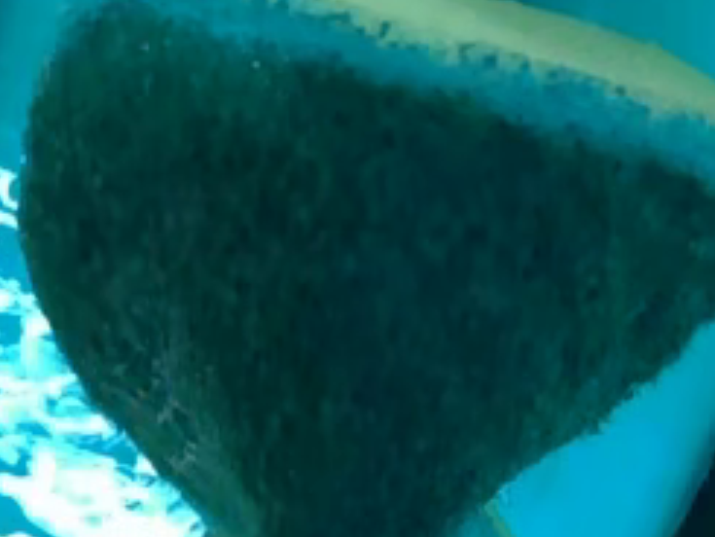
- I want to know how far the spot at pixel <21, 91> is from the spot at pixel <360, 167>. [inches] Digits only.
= 5.4
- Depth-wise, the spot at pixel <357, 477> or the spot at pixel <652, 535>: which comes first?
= spot at pixel <357, 477>
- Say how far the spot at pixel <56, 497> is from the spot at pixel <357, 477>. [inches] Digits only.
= 6.2
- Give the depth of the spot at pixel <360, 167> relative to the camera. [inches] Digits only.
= 2.9
